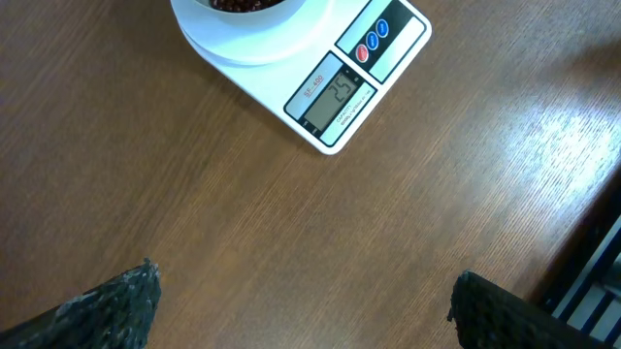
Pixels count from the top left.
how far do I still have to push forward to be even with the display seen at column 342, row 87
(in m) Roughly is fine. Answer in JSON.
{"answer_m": 0.21}
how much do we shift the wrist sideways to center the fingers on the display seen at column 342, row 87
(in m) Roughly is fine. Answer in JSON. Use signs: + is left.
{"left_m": -0.03}
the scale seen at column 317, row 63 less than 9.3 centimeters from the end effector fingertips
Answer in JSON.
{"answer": false}
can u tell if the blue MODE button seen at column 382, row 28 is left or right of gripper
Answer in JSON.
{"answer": "right"}
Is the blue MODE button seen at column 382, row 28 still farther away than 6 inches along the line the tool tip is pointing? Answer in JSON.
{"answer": true}
